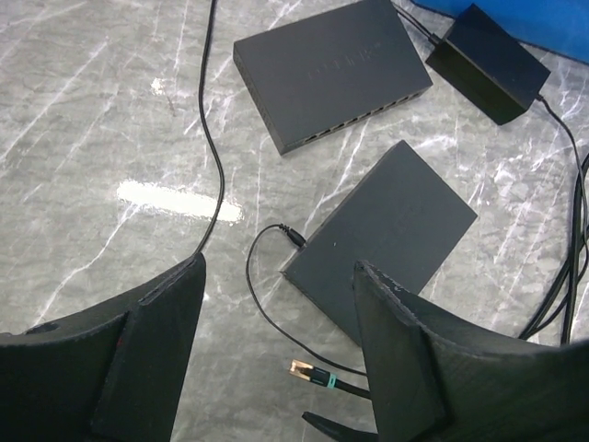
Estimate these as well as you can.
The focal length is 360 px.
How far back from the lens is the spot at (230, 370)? Around 0.291m
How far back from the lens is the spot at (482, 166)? Around 0.364m
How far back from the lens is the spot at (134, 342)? Around 0.084m
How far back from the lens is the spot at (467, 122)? Around 0.367m
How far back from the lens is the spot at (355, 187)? Around 0.316m
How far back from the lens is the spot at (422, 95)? Around 0.361m
